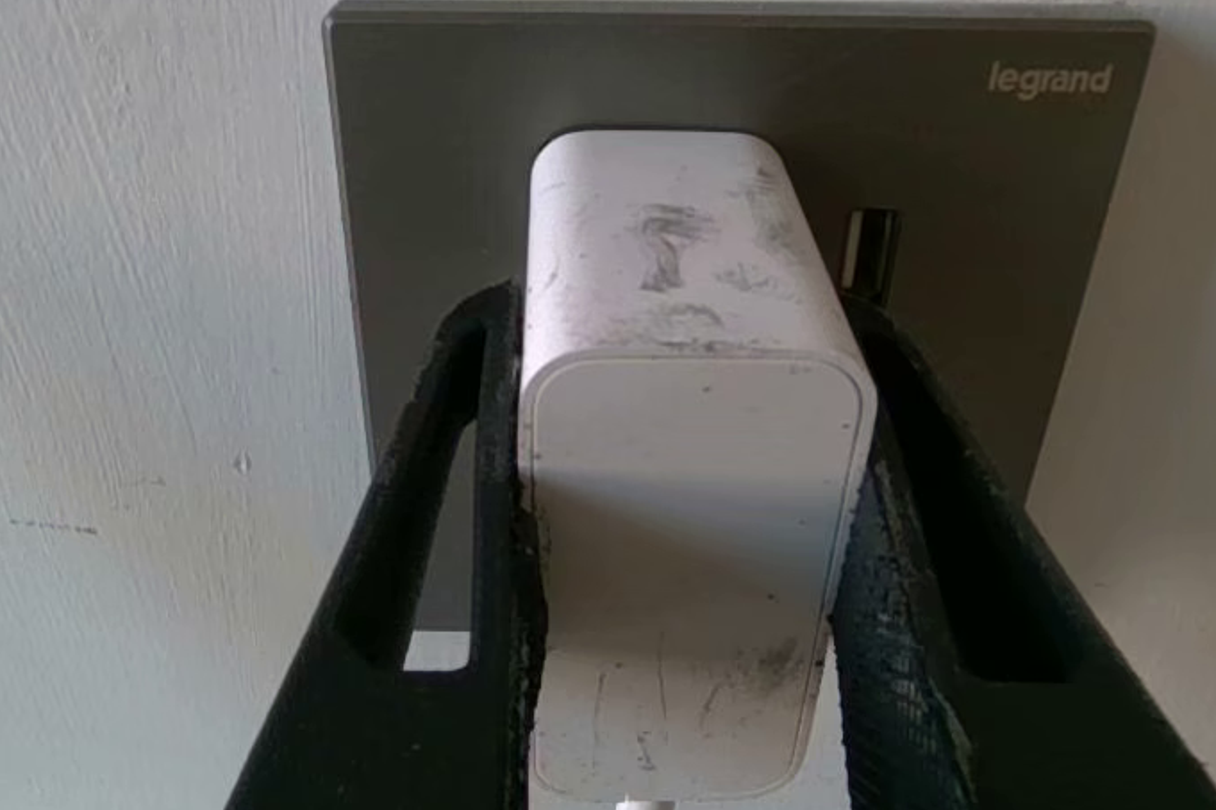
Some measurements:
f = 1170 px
**Question:** Point to the dark grey square socket plate. If it isn't there, say 'N/A'.
**Answer:** (736, 74)

**Question:** Can you see the adapter?
**Answer:** yes

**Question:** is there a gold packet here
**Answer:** no

